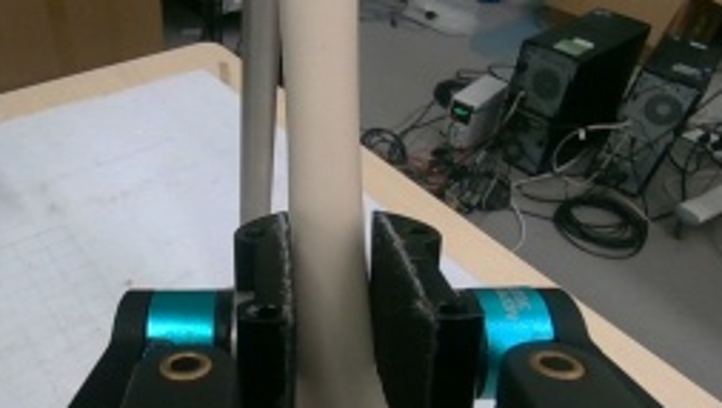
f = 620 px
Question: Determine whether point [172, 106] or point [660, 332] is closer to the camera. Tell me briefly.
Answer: For point [172, 106] versus point [660, 332], closer to the camera is point [172, 106].

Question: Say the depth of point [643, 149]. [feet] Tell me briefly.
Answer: In this image, the depth of point [643, 149] is roughly 5.8 feet.

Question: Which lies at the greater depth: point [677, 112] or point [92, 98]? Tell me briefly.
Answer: Between point [677, 112] and point [92, 98], the greater distance from the camera belongs to point [677, 112].

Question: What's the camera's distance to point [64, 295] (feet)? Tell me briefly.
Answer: Relative to the camera, point [64, 295] sits at a depth of 1.5 feet.

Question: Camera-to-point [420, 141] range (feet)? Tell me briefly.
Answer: The estimated depth of point [420, 141] from the camera is 6.4 feet.

